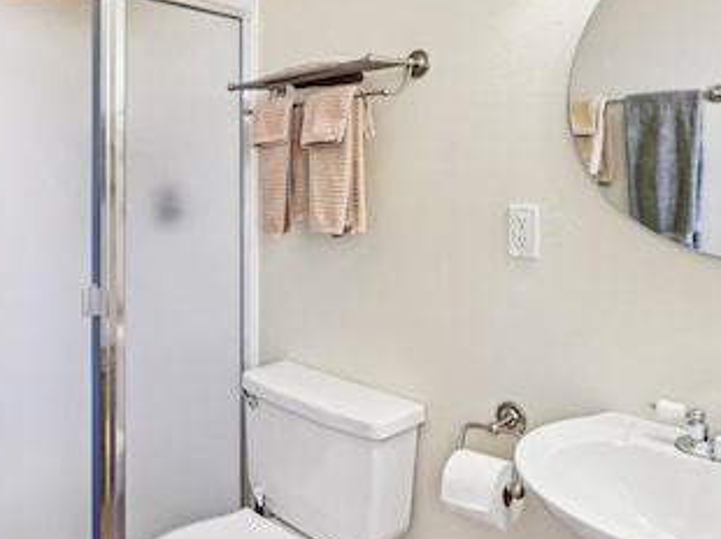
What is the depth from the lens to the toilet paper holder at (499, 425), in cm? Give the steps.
Edges: (506, 400), (507, 507)
Actual span parallel to the image plane ≈ 24.1 cm
Apparent span = √((507 − 506)² + (507 − 400)²) = 107 px
Focal length ≈ 660 px
Distance = focal length × actual span ÷ apparent span = 660 × 24.1 ÷ 107 = 148.7 cm
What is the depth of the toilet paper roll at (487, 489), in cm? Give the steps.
Edges: (442, 470), (523, 502)
Actual span parallel to the image plane ≈ 17.9 cm
Apparent span = √((523 − 442)² + (502 − 470)²) = 87 px
Distance = focal length × actual span ÷ apparent span = 660 × 17.9 ÷ 87 = 135.8 cm
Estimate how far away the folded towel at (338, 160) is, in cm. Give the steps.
Edges: (334, 86), (334, 236)
Actual span parallel to the image plane ≈ 38.9 cm
Apparent span = 236 − 86 = 150 px
Distance = focal length × actual span ÷ apparent span = 660 × 38.9 ÷ 150 = 171.2 cm
